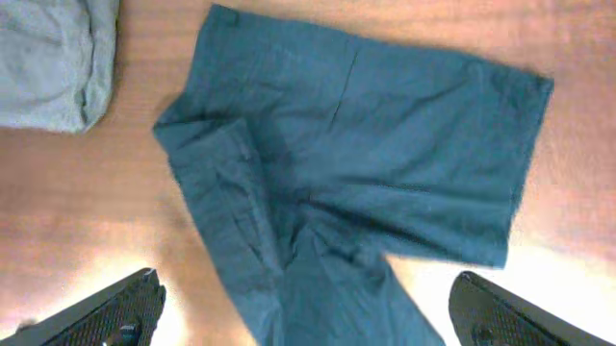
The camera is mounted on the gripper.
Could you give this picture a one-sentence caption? A rumpled dark teal cloth lies spread out between two black gripper fingers, with a greyish cloth in the corner.
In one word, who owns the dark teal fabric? Unknown
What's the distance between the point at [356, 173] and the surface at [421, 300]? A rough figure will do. 191 mm.
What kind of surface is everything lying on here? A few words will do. A brown wooden surface
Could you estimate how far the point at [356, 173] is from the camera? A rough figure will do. 447 mm.
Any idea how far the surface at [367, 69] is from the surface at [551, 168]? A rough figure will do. 276 mm.
